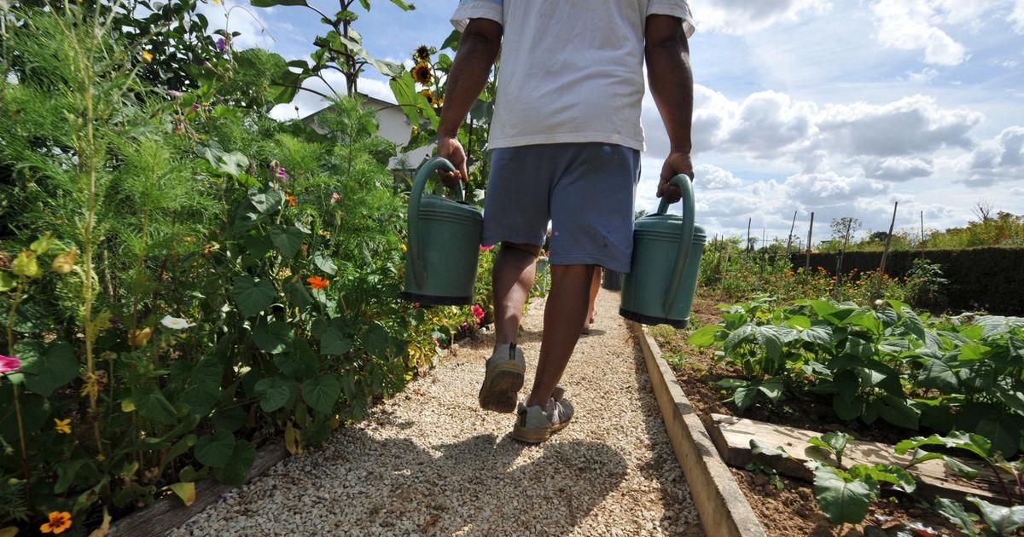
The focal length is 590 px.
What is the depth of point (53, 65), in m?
1.139
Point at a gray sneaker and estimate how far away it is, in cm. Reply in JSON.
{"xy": [503, 378], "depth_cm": 163.0}
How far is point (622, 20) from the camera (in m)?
1.683
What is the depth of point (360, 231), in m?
1.649
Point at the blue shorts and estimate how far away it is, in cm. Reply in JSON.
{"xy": [565, 201], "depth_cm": 165.4}
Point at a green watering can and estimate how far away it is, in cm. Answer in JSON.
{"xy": [664, 265], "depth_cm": 166.1}
